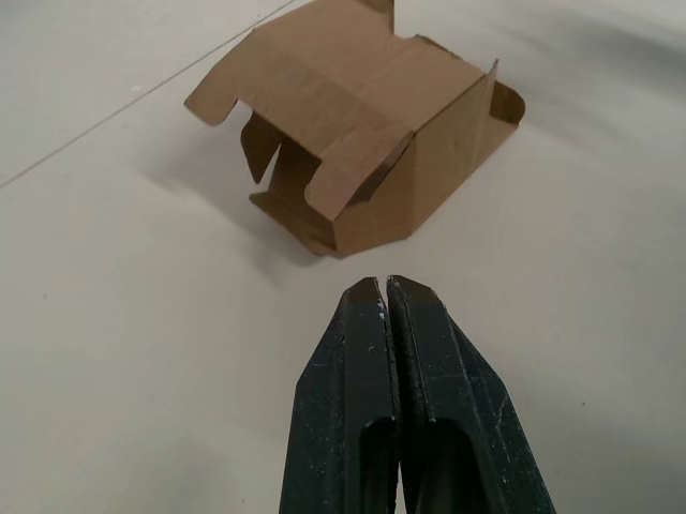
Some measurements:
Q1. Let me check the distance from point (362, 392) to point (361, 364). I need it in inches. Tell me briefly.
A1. Straight-line distance, point (362, 392) to point (361, 364): 0.2 inches.

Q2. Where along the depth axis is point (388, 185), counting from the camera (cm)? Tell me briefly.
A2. Along the camera's viewing axis, point (388, 185) is 20.7 centimetres out.

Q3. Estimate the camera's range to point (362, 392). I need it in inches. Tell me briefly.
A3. Seen from the camera, point (362, 392) lies at a depth of 2.4 inches.

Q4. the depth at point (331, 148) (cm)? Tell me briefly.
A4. From where the picture was taken, point (331, 148) is about 19.3 centimetres away.

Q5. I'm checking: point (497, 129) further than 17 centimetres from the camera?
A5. Yes

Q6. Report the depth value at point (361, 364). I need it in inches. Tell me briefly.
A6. The range from the camera to point (361, 364) is 2.5 inches.

